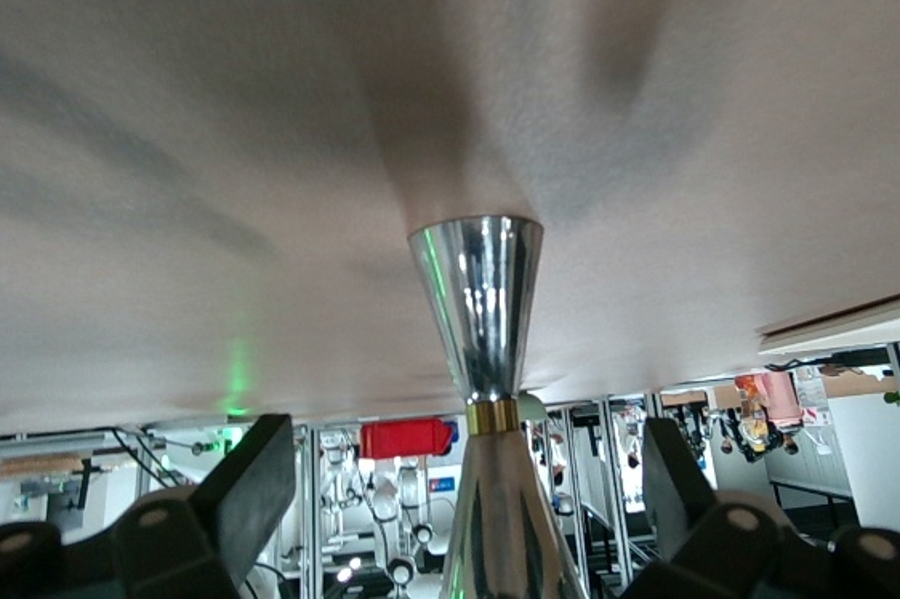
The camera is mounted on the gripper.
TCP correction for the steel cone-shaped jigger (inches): 0.1 to the right / 2.0 up
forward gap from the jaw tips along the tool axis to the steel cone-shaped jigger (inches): 0.5
